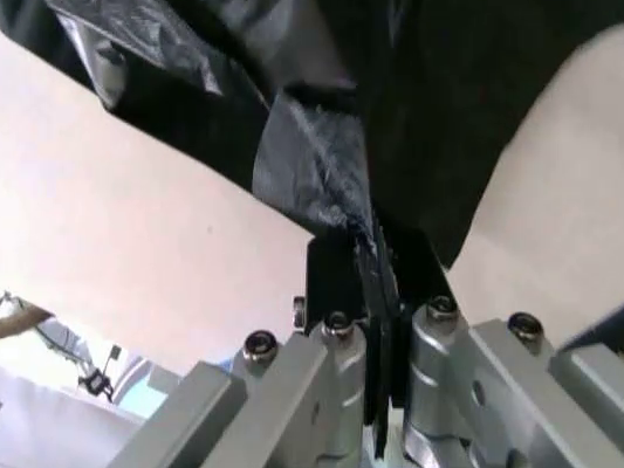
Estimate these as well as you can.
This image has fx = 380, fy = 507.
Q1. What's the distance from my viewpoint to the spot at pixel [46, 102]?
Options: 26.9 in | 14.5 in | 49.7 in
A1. 14.5 in

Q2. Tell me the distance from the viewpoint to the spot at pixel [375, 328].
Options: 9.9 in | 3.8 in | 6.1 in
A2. 3.8 in

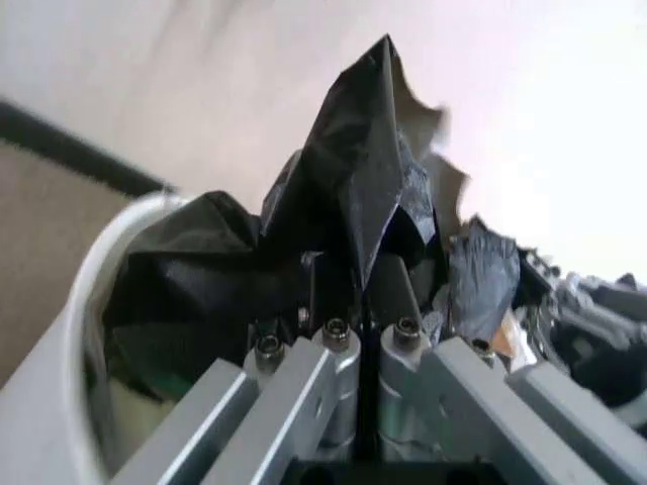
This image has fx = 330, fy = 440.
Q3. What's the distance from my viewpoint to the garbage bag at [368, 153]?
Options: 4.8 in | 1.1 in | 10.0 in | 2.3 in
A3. 4.8 in

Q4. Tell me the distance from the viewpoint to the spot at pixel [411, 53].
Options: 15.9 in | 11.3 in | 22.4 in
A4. 22.4 in

